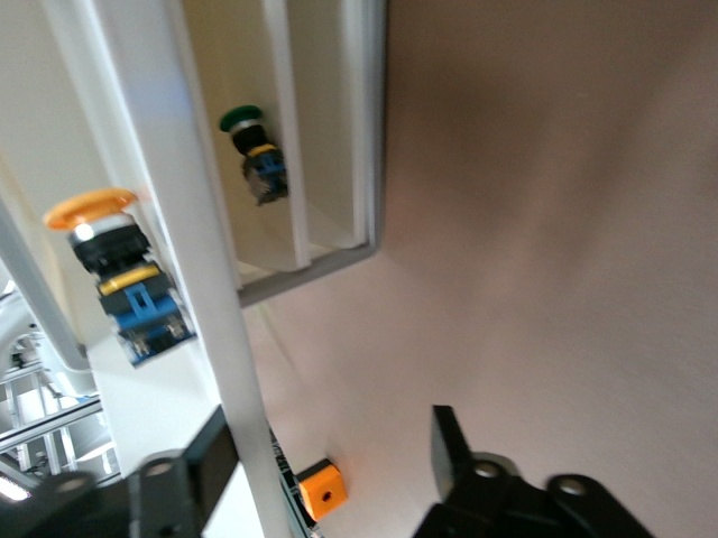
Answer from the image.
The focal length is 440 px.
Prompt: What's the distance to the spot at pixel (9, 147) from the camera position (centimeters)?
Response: Estimated at 27.1 cm.

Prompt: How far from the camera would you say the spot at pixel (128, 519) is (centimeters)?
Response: Close to 10.2 cm.

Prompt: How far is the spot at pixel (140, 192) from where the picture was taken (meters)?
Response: 0.228 m, roughly.

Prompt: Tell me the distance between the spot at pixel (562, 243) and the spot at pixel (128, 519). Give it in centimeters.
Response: 25.2 cm

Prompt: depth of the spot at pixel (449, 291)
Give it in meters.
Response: It's about 0.377 m away.

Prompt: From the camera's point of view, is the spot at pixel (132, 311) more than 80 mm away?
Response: yes

